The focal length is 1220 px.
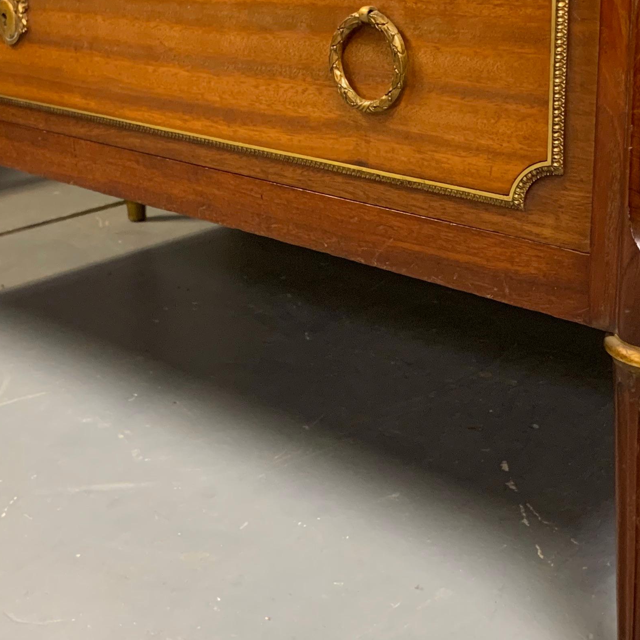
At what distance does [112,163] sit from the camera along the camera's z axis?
1.14 meters

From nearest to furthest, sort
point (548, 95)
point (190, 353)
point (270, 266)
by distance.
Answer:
point (548, 95)
point (190, 353)
point (270, 266)

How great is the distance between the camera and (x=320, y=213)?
3.14 ft

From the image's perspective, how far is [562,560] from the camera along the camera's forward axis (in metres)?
1.09

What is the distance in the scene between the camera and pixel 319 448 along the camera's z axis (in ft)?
4.29

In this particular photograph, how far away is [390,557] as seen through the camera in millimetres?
1108

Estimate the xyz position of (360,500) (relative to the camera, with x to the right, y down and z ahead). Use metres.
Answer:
(0.04, 0.18, 1.20)

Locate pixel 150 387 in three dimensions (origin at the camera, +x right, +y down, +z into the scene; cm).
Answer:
(-20, 8, 146)

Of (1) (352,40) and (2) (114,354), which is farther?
(2) (114,354)

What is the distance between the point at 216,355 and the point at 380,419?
278 millimetres

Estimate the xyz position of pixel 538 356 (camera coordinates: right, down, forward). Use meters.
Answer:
(0.27, 0.04, 1.50)

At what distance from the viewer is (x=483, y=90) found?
807 mm

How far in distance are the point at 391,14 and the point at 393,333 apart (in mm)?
780

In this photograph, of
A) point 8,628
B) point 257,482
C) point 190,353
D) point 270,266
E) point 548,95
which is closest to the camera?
point 548,95

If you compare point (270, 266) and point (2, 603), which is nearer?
point (2, 603)

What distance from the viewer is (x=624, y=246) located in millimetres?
761

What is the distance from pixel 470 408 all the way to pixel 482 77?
2.06 feet

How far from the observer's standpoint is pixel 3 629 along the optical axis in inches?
40.3

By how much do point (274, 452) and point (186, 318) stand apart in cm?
42

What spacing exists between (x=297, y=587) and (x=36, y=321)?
29.6 inches

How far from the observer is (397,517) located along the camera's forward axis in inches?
46.1

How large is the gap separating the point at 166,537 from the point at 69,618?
0.46 ft

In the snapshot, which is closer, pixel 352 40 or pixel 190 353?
pixel 352 40
